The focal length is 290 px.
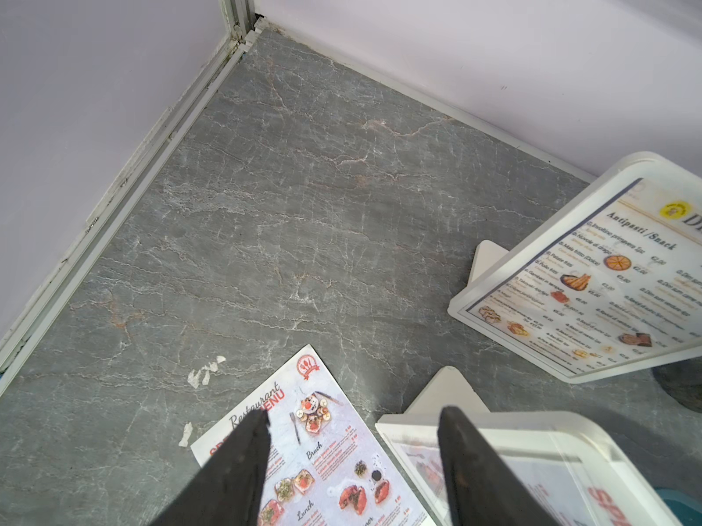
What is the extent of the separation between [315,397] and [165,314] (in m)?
0.176

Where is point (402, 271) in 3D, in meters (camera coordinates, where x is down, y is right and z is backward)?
(0.009, 0.062, -0.360)

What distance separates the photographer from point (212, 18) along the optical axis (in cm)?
41.3

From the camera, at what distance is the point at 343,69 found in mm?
432

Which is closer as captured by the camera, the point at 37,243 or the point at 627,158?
the point at 627,158

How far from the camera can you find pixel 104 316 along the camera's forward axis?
0.300 m

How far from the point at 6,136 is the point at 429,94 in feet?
1.568

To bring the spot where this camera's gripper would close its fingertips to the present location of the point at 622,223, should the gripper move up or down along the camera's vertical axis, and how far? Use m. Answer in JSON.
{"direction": "up", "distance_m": 0.074}

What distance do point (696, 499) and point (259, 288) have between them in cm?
54.0

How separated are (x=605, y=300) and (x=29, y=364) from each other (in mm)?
526

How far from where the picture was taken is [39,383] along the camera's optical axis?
0.277 metres

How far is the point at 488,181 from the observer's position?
415 millimetres

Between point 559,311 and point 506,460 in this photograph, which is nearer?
point 506,460

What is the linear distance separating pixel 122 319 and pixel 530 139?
0.581 m

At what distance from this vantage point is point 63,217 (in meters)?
0.324

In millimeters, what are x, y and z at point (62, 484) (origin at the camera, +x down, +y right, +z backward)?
(183, -254, -260)

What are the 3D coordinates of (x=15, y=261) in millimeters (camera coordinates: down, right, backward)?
(-1, -341, -296)

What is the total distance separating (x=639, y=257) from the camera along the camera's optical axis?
0.214 meters

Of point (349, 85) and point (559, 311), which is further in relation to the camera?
point (349, 85)

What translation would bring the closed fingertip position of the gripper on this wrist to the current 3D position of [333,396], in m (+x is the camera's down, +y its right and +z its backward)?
(0.081, -0.018, -0.214)

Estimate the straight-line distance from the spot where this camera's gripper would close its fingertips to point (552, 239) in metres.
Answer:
0.217

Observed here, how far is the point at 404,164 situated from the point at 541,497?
13.84 inches

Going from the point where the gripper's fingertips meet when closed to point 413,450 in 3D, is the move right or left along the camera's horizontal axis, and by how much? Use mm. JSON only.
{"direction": "right", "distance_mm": 48}

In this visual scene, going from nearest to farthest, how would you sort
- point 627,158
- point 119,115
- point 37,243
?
point 627,158 → point 37,243 → point 119,115

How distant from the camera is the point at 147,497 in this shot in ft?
0.872

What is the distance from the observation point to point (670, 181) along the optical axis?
0.574ft

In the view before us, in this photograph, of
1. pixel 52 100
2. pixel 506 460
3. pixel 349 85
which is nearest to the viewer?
pixel 506 460
